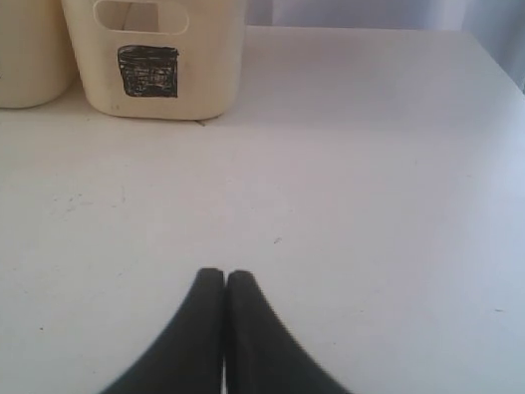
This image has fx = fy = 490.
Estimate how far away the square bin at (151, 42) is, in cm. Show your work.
Physical size ≈ 15.8 cm
Opposite edges: (70, 36), (243, 36)
Size in the image = 243 − 70 = 173 px
Depth = focal length × physical size ÷ size in the image = 490 × 15.8 ÷ 173 = 44.8 cm
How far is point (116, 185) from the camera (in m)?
0.403
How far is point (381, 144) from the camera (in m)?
0.441
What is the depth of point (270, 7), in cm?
74.4
